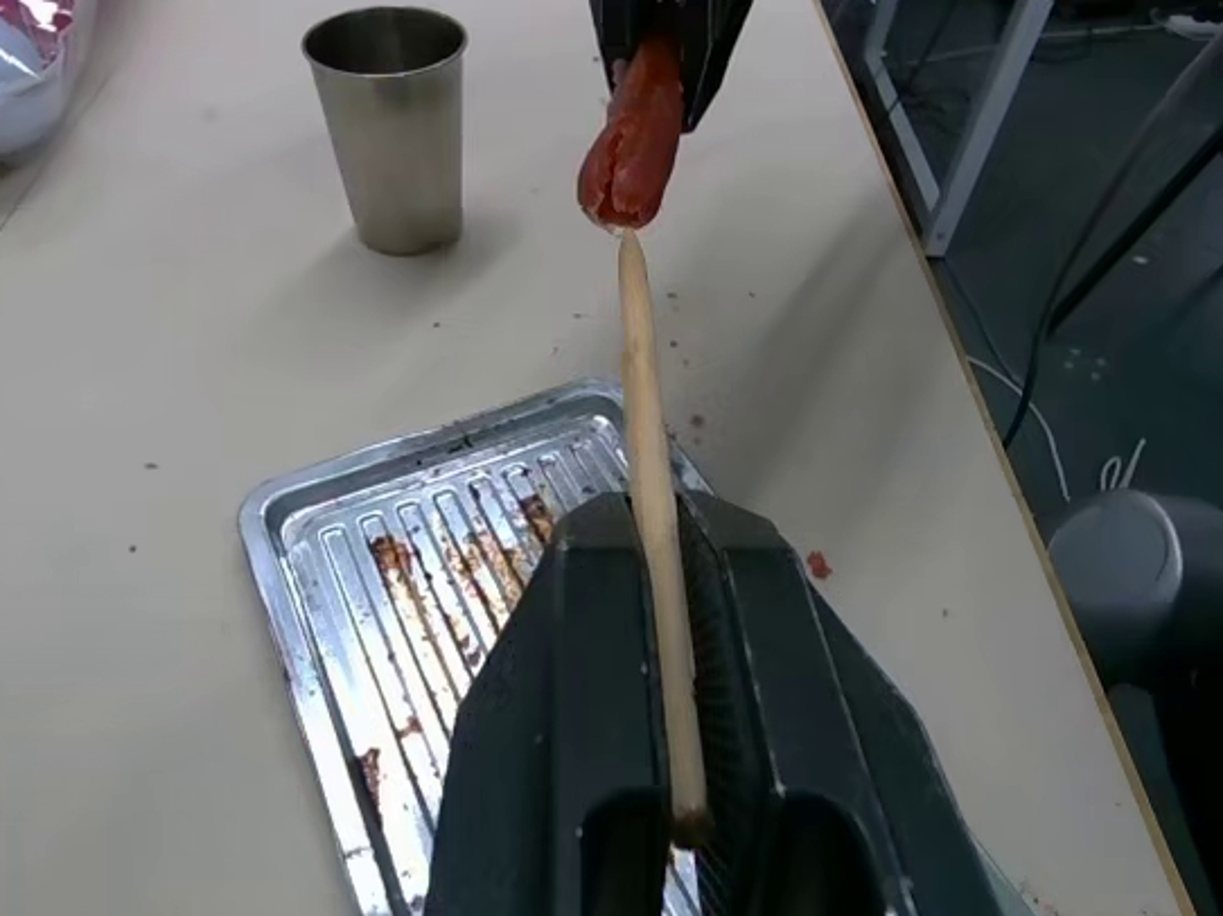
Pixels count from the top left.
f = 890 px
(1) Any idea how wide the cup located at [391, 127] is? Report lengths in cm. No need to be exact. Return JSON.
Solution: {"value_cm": 5}
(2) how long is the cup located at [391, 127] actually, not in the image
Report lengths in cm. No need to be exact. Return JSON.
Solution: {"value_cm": 10}
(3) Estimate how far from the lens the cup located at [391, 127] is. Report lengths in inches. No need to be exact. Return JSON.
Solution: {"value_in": 13}
